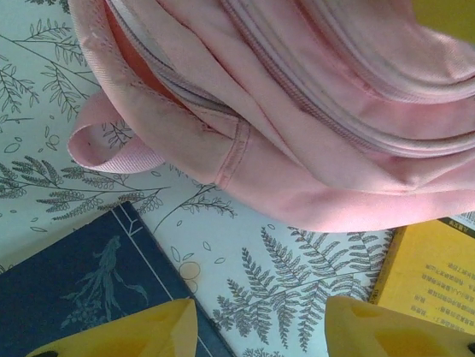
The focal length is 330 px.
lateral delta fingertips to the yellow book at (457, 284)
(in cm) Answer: Something like 13.1 centimeters to the right.
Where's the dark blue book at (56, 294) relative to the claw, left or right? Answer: Left.
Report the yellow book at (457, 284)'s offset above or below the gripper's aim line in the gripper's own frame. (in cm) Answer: The up/down move of the end effector in its own frame that lines it up with the yellow book at (457, 284) is 7.8 centimeters down.
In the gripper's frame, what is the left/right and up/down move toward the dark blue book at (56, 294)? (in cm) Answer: It's 10.8 centimeters to the left and 5.4 centimeters down in the gripper's frame.
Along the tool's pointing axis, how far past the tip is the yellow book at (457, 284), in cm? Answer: Roughly 9.9 centimeters ahead of the tips.
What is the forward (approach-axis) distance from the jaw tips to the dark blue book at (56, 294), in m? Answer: About 0.064 meters.
